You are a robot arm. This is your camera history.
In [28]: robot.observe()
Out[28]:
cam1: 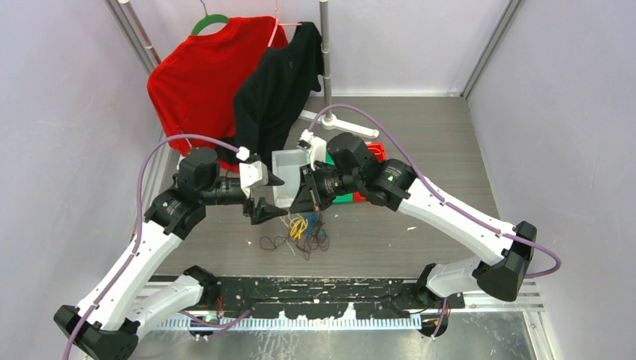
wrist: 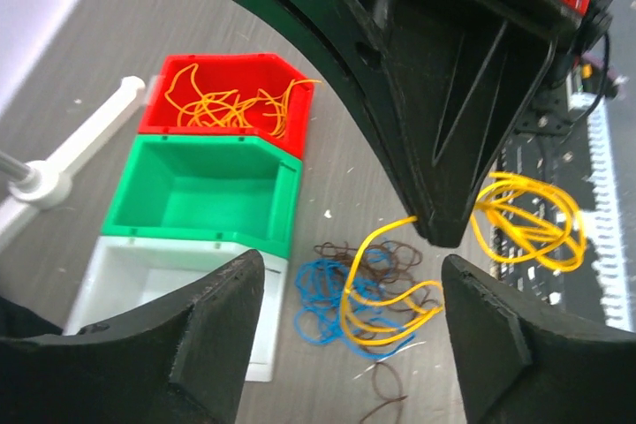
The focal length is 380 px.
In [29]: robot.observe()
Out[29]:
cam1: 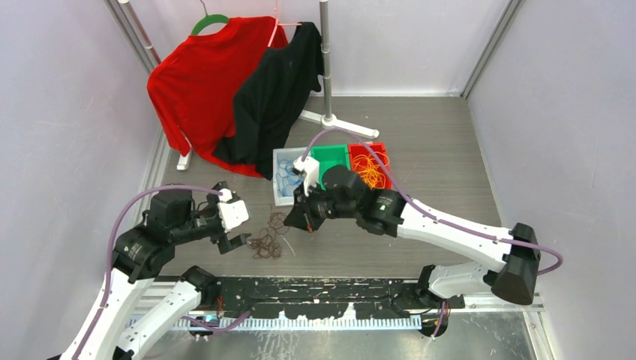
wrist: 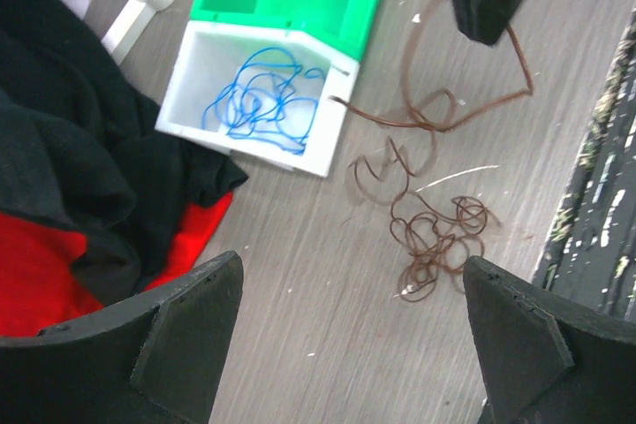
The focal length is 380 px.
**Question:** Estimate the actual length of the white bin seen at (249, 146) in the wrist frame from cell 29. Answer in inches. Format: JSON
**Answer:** {"result_in": 7.3}

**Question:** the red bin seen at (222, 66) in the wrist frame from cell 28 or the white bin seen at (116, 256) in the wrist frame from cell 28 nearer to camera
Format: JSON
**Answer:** {"result": "white bin"}

